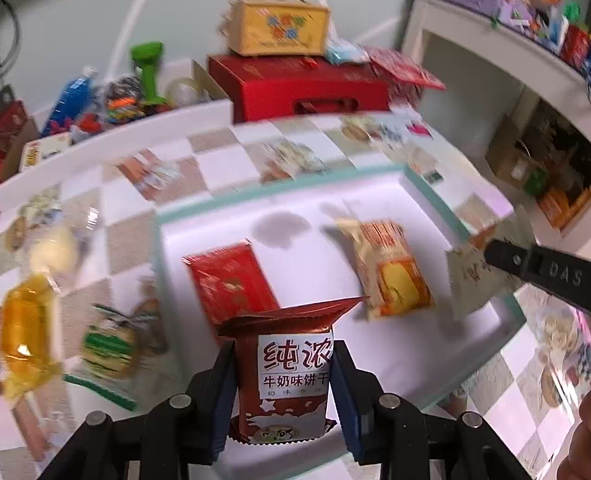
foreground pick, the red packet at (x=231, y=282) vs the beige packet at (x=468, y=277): beige packet
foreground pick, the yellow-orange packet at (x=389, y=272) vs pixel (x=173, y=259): yellow-orange packet at (x=389, y=272)
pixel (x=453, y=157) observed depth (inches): 17
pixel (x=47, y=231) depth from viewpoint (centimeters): 19
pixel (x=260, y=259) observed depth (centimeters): 25
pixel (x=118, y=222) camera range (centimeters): 26
